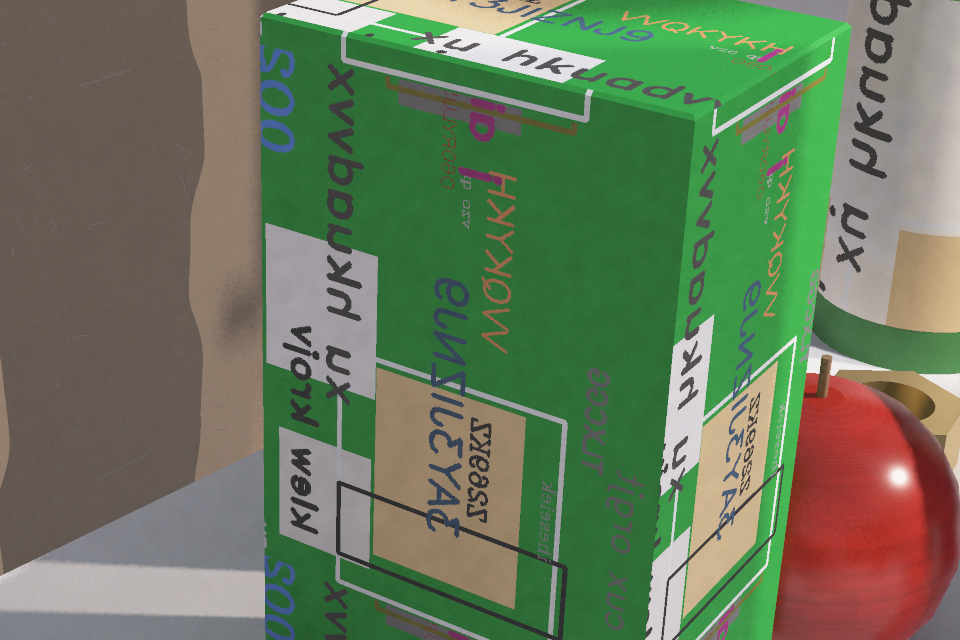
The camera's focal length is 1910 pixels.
What's the additional depth of the point at <782, 426> compared with the point at <564, 219>? In centimetres, please. 5.8 cm, approximately.
Estimate, in the real 3D scene, the distance from the point at <839, 483> to the point at <589, 437>. In centimetres, please. Roughly 10.4 cm.
How much distance separates the camera from the point at <839, 483>? In centimetres, please. About 42.5 cm from the camera.
